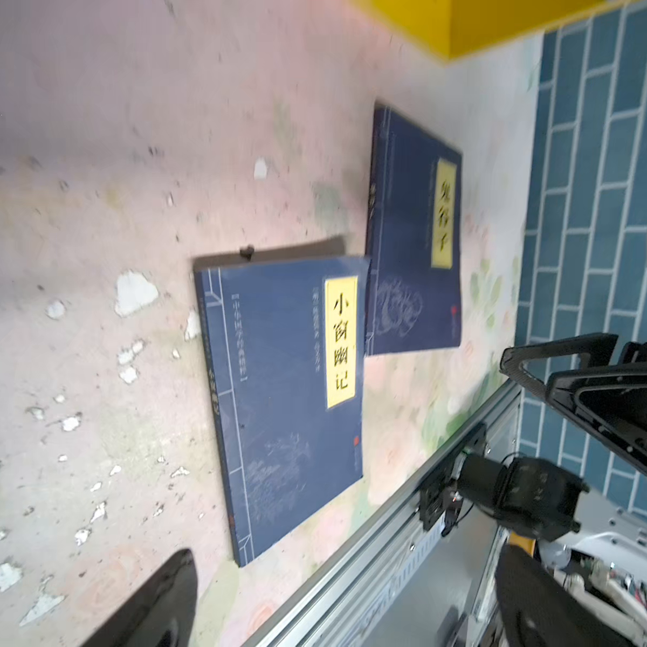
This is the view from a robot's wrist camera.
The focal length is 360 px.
fingertips → the navy book seen at (414, 315): 273 millimetres
